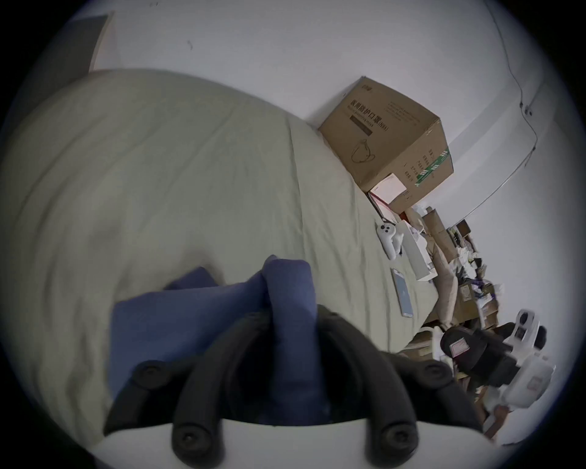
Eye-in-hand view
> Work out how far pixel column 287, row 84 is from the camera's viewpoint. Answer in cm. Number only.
71.4
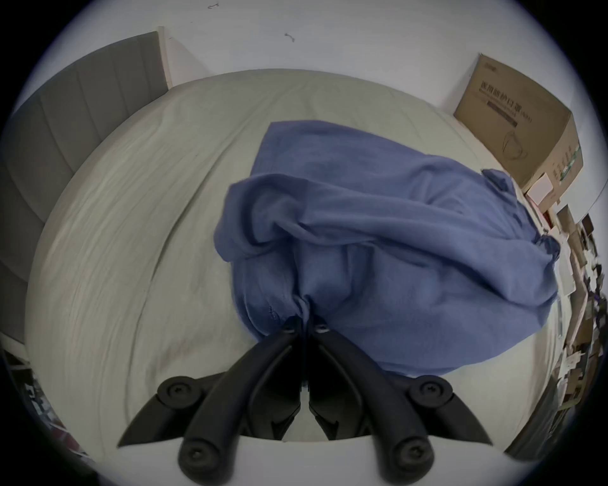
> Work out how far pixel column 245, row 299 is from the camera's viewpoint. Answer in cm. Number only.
10.3
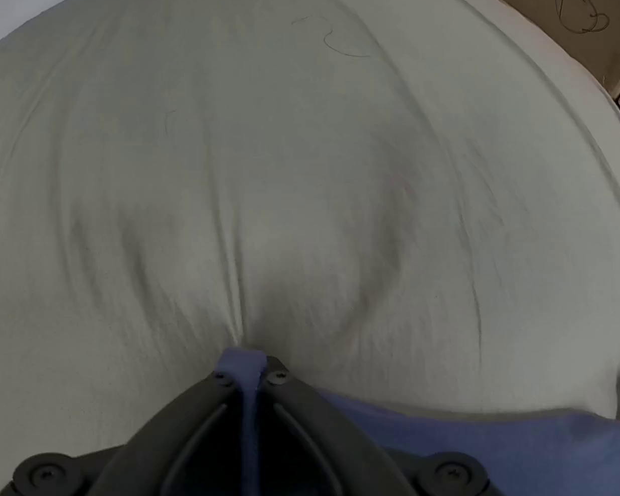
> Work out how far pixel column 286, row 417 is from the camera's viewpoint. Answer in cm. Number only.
7.2
